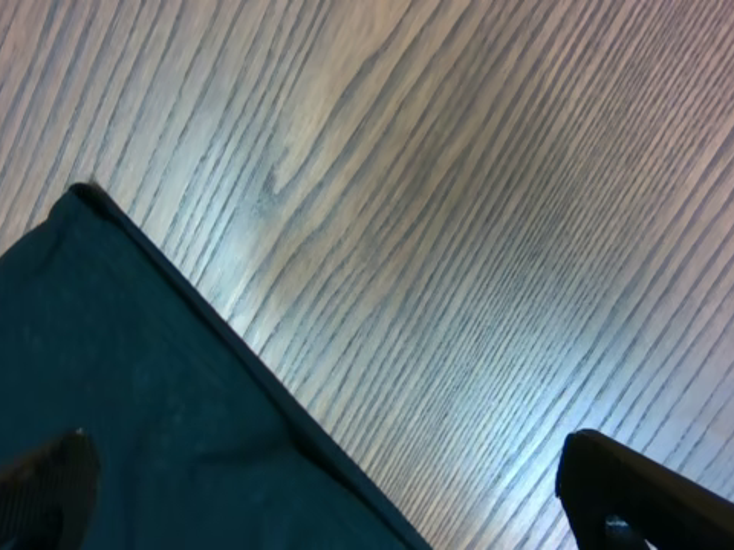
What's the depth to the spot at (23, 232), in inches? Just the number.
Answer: 8.4
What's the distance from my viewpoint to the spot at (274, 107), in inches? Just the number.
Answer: 8.3
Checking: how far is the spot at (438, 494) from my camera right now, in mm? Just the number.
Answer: 250
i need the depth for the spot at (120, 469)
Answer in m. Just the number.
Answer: 0.235
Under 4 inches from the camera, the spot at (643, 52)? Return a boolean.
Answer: false
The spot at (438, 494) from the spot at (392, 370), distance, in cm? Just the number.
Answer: 7.0
